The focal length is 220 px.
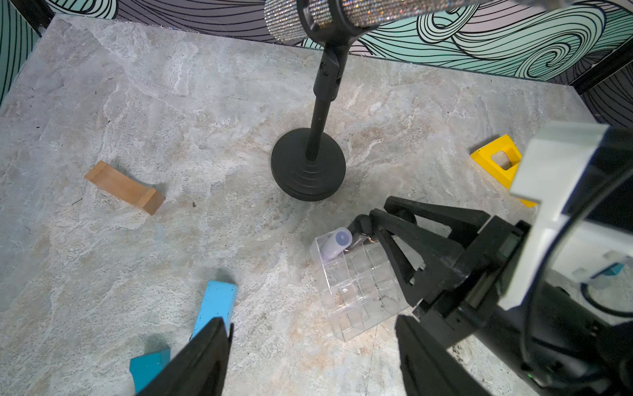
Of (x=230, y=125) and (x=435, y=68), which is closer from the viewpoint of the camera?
(x=230, y=125)

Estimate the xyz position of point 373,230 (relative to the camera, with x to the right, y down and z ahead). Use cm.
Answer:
(5.7, 2.5, 20.6)

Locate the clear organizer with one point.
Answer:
(360,291)

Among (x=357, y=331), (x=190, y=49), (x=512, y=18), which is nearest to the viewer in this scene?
(x=357, y=331)

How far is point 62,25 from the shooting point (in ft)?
1.168

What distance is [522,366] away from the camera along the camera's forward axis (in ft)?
0.461

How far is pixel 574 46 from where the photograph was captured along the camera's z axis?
0.521m

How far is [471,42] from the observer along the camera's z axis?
49.4cm

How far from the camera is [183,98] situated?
34.4cm

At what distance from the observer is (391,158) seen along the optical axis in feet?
1.221

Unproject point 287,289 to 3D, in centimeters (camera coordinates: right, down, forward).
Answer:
(-3.0, 9.8, 26.7)

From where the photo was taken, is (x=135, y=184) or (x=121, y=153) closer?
(x=135, y=184)

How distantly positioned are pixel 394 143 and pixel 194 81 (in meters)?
0.346

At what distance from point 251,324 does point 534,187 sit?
0.263 m

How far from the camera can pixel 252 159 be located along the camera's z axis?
0.324m

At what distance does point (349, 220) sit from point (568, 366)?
221 mm

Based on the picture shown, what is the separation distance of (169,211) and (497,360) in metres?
0.447

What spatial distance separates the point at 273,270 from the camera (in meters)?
0.272
